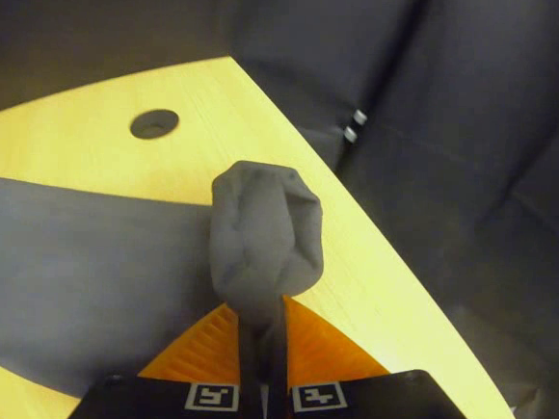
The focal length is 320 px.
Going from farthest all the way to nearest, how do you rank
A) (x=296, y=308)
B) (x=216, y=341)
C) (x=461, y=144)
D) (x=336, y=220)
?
(x=461, y=144) > (x=336, y=220) > (x=296, y=308) > (x=216, y=341)

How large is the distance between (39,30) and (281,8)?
0.31 m

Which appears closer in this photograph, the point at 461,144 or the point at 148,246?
the point at 148,246

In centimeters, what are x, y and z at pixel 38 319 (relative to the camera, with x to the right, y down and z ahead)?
(-15.5, 9.1, 14.6)

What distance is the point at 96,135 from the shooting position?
0.27 meters

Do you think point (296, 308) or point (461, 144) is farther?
point (461, 144)

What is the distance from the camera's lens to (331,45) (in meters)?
0.39

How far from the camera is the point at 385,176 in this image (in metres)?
0.52

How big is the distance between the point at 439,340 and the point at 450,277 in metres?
0.46

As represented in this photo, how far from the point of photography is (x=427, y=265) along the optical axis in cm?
58.1

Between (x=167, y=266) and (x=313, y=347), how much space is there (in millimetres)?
122

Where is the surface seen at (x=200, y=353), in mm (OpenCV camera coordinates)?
(-26, 58, 95)

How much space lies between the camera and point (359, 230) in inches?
9.09

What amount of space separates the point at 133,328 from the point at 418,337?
0.18m

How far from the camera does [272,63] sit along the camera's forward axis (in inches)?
15.95

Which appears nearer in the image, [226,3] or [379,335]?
[379,335]

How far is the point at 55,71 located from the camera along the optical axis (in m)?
0.28

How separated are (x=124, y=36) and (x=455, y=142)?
1.602ft

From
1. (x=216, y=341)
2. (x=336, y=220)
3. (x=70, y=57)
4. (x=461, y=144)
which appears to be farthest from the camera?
(x=461, y=144)

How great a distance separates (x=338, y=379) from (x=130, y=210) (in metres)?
0.19

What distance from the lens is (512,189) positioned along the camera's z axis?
15.53 inches

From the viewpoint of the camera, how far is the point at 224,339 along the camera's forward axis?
10.7 cm

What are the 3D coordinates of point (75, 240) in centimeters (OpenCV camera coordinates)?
(-14.5, 3.0, 18.7)
